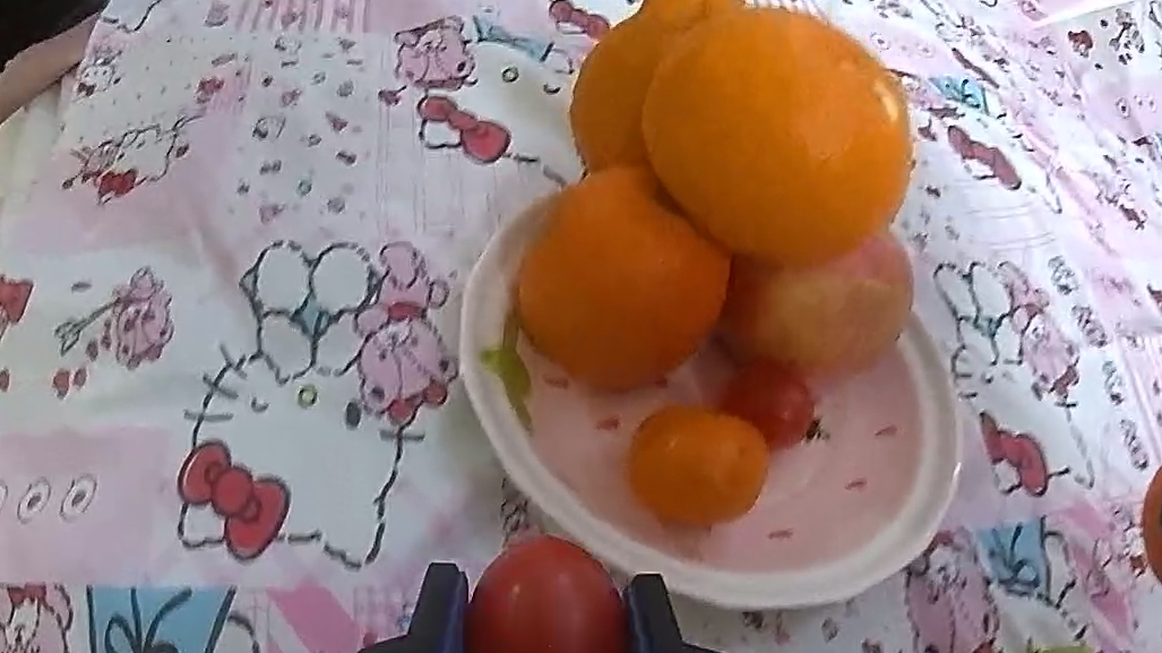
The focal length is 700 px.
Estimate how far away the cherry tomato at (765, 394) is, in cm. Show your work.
True span ≈ 3.3 cm
Edge pixels: (736, 371), (808, 428)
Apparent span = sqrt((808 - 736)^2 + (428 - 371)^2) = 92 px
Depth = focal length * true span / apparent span = 700 * 3.3 / 92 = 25.1 cm
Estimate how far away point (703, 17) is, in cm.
21.4
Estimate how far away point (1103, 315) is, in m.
0.31
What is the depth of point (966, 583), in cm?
23.0
